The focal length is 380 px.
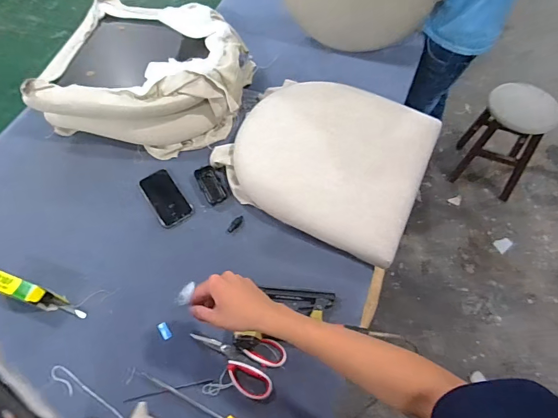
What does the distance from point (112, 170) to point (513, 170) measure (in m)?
1.683

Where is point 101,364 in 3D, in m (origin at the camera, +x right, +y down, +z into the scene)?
(-0.346, 0.303, 0.739)

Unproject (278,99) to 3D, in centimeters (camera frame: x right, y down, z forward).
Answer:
(-0.1, -28.9, 100.1)

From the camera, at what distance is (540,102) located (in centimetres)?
146.7

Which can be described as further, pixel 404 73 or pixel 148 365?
pixel 404 73

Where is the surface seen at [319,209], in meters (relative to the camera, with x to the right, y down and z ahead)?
(0.090, 0.002, 0.847)

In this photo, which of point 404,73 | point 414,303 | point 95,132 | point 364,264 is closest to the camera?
point 364,264

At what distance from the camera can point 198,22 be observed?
1.067 m

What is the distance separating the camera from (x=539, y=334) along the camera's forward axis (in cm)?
143.5

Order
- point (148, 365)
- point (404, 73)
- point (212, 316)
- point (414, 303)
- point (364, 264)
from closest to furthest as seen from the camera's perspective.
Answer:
point (212, 316)
point (148, 365)
point (364, 264)
point (404, 73)
point (414, 303)

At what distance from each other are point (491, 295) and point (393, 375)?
1.328 metres

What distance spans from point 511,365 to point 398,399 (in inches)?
47.94

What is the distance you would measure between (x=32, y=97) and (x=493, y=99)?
5.359 ft

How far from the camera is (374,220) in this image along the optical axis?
831 mm

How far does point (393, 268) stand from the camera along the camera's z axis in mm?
1612

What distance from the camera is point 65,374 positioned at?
0.727m

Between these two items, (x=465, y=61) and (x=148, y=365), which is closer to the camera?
(x=148, y=365)

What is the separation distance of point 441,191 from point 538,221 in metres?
0.422

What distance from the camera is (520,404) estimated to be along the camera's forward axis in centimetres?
33.9

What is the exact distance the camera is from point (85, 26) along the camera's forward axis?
1.088m

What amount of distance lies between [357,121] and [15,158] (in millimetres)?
895

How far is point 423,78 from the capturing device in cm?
134.9

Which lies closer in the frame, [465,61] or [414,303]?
[465,61]
